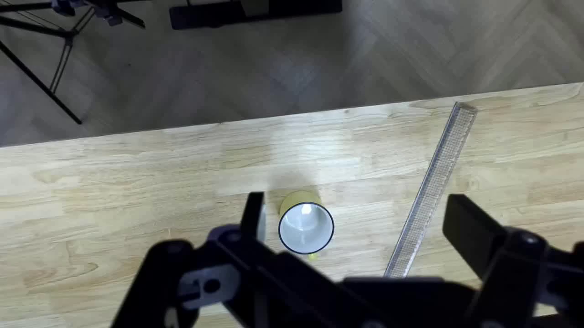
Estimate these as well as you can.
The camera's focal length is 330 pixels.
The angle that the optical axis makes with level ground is 76 deg.
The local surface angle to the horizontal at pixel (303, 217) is 2 deg.
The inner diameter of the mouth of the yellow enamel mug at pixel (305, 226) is 87 mm.
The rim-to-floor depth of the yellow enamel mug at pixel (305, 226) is 82 mm.
